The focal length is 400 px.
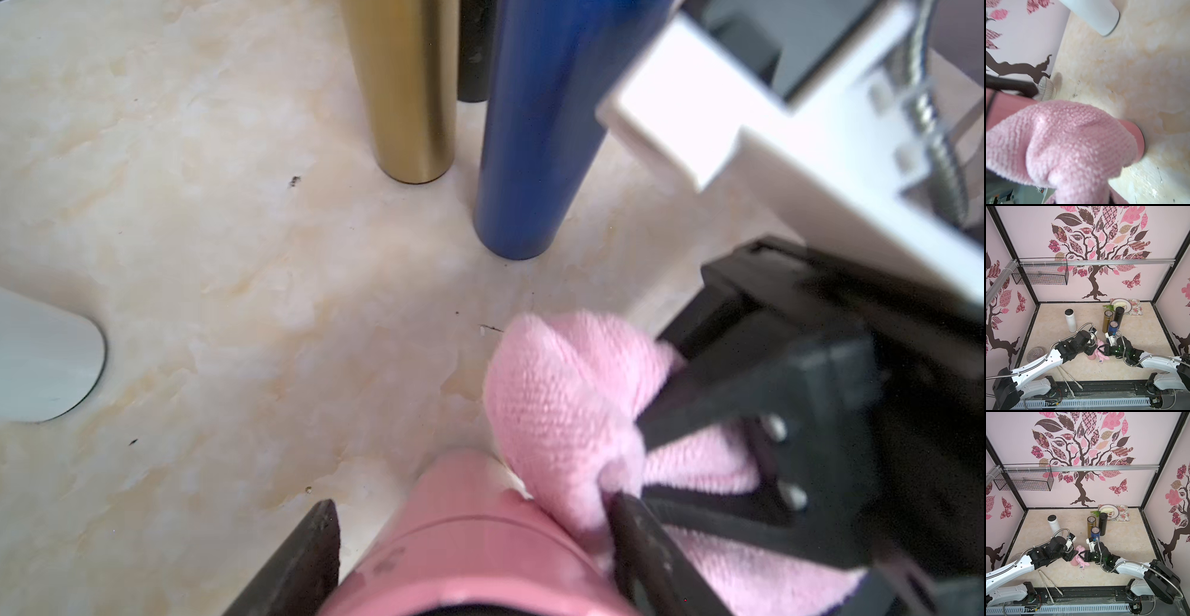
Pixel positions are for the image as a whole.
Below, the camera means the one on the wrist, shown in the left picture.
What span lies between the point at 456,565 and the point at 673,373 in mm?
86

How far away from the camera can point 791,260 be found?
13.0 centimetres

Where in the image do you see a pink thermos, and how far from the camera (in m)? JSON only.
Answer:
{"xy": [450, 567], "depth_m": 0.062}

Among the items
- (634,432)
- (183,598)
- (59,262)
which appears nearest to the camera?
(634,432)

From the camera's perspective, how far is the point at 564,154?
7.45 inches

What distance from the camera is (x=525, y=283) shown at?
0.294 m

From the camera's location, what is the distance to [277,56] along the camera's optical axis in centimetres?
32.7

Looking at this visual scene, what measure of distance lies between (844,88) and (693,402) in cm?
7.2

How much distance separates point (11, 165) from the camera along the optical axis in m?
0.271

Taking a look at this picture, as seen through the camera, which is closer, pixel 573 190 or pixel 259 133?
pixel 573 190

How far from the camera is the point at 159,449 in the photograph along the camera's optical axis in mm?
233

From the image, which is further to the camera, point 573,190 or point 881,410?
point 573,190

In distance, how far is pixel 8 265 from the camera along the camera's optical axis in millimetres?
251

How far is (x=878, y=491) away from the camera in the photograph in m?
0.104

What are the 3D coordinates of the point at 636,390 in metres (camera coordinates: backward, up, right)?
(-0.117, -0.022, 0.041)

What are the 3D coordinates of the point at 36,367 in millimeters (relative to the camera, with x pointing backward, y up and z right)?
(-202, -30, -248)

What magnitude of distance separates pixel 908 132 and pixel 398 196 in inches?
10.60

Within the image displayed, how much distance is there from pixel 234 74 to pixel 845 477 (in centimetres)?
43.2
